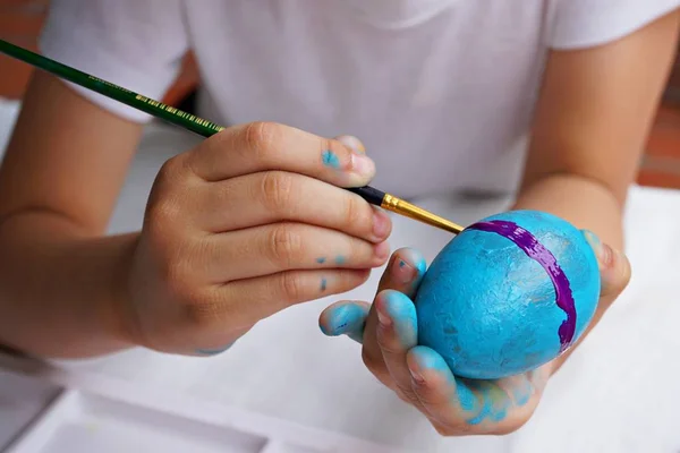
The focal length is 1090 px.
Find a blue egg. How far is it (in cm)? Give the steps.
Location: (509, 295)
Edges: (423, 344), (588, 245)
Size in pixels = sqrt((588 - 423)^2 + (344 - 245)^2) = 192 px
True size: about 6.4 cm
Distance = focal length * true size / size in pixels = 1090 * 6.4 / 192 = 36.3 cm
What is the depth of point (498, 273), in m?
0.360
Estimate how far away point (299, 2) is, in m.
0.512
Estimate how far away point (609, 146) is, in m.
0.474
